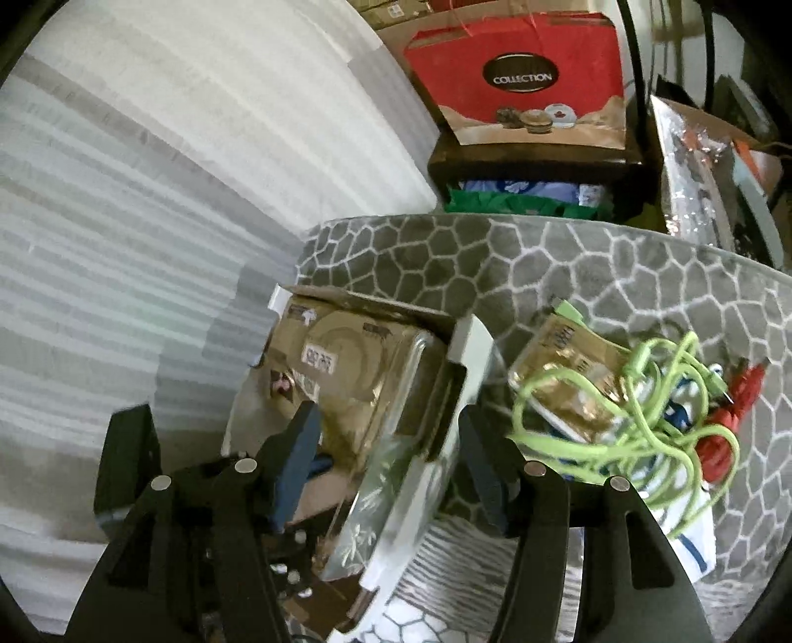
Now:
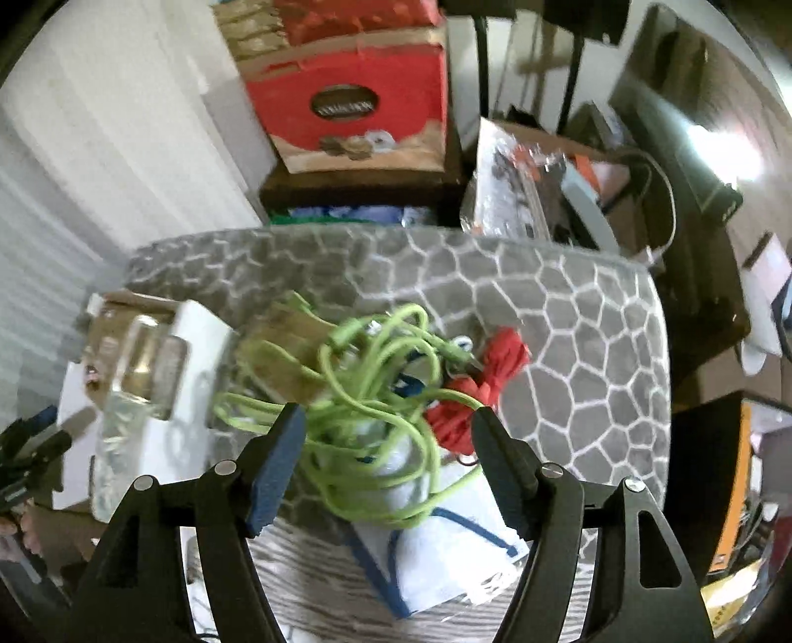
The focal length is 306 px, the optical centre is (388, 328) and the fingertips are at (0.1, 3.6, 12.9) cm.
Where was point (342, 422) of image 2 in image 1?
[625, 454]
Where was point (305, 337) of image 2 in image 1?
[595, 360]
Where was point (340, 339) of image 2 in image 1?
[639, 369]
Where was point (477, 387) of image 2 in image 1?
[731, 420]
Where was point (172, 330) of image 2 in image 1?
[453, 355]
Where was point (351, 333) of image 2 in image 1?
[644, 360]
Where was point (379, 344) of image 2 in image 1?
[671, 375]
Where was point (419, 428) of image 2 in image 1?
[692, 461]
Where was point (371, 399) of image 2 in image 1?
[655, 430]
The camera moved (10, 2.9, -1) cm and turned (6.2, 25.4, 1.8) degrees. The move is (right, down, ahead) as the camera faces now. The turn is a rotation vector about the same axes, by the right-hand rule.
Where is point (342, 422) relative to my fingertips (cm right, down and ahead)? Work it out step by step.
Match in image 1: (625, 454)
Lens distortion: too large to triangulate
Depth by eye: about 16.5 cm
Right of the camera: about -2.6 cm
Down from the camera: about 5.3 cm
From the fingertips = (right, down, depth) - fingertips = (-2.6, 5.3, 16.5) - (0.1, 3.6, 12.9) = (-2.7, 1.7, 3.6) cm
Between the fingers? no
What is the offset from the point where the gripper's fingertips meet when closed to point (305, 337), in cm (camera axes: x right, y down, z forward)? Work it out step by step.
Match in image 1: (595, 360)
Lens distortion: too large to triangulate
Depth by eye: about 18.5 cm
Right of the camera: about -5.2 cm
Down from the camera: about 0.6 cm
From the fingertips = (right, down, depth) - fingertips = (-5.2, 0.6, 18.5) - (0.1, 3.6, 12.9) = (-5.3, -3.0, 5.6) cm
Between the fingers? no
